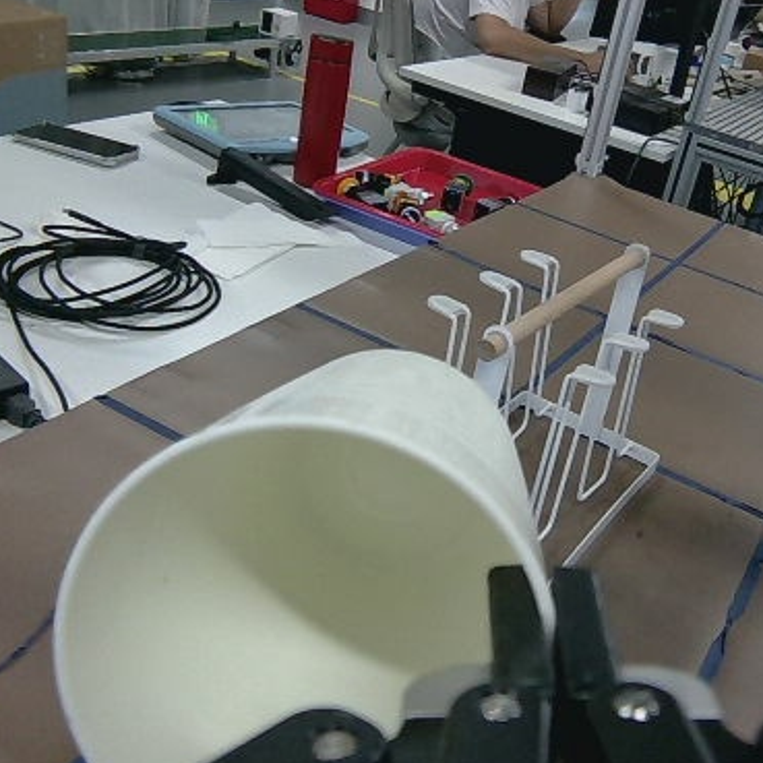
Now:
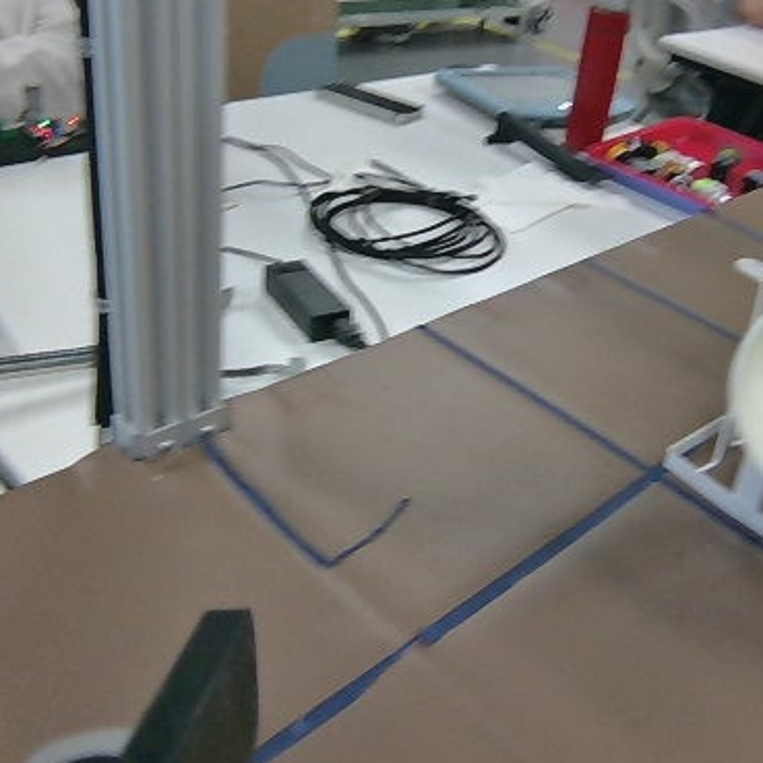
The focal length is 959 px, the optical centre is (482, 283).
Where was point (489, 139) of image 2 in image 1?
[210, 180]
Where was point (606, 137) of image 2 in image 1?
[336, 171]
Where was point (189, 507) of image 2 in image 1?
out of view
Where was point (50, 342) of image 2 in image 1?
out of view
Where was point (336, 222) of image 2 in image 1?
[21, 283]
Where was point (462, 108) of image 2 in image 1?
[182, 147]
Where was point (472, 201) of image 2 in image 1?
[183, 248]
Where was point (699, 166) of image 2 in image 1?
[430, 197]
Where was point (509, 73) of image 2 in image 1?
[237, 108]
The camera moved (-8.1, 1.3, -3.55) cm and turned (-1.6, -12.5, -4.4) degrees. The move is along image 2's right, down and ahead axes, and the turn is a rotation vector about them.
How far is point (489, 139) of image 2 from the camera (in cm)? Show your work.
In image 1: (210, 180)
Lens distortion: small
With the camera's turn undone = (210, 180) rotated by (1.6, 12.5, 4.4) degrees = (435, 145)
Parallax in x = 435 - 489 = -54 px
Pixels from centre = 435 - 482 = -47 px
Depth = (focal length × move right - pixels from centre × move ahead) / parallax = (959 × (-8.1) - (-47) × (-3.55)) / (-54) = (-7767.9 - 166.85) / (-54) = -7934.75 / (-54) = 146.9 cm
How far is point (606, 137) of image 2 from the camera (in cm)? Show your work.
In image 1: (336, 171)
Lens distortion: small
With the camera's turn undone = (336, 171) rotated by (1.6, 12.5, 4.4) degrees = (556, 142)
Parallax in x = 556 - 606 = -50 px
Pixels from centre = 556 - 482 = 74 px
Depth = (focal length × move right - pixels from centre × move ahead) / parallax = (959 × (-8.1) - 74 × (-3.55)) / (-50) = (-7767.9 - (-262.7)) / (-50) = -7505.2 / (-50) = 150.1 cm
